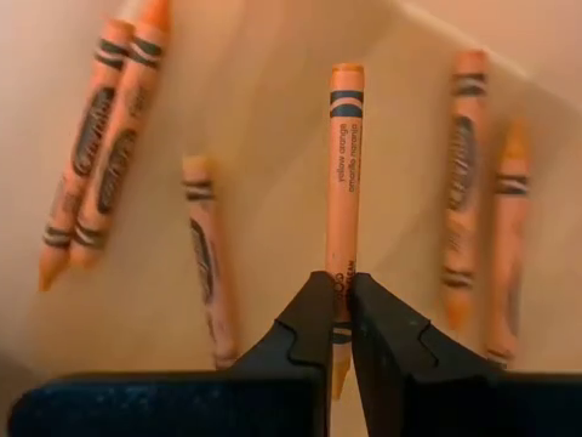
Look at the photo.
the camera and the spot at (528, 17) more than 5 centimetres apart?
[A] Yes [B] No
A

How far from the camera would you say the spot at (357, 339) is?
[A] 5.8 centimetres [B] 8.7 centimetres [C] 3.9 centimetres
B

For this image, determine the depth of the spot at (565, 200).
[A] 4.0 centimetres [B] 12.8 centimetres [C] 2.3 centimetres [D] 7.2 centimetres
B

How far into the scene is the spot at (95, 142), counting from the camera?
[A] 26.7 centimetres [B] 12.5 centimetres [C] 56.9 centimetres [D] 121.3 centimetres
B

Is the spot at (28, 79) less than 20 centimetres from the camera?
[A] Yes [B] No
A

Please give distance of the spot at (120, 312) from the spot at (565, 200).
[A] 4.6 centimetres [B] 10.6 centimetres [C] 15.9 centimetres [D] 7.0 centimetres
C

